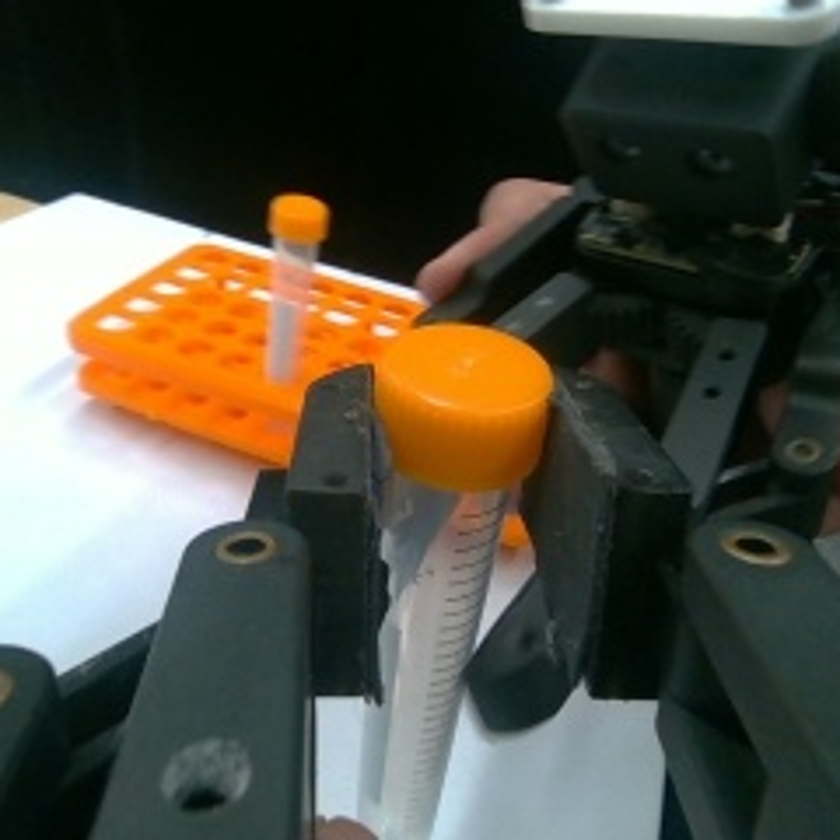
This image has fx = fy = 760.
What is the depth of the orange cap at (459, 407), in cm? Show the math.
Actual size ≈ 2.0 cm
Edges: (376, 407), (544, 407)
Apparent size = 544 − 376 = 168 px
Distance = focal length × actual size / apparent size = 760 × 2.0 / 168 = 9.0 cm
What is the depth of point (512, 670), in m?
0.118
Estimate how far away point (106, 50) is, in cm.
130.8
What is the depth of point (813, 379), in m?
0.131
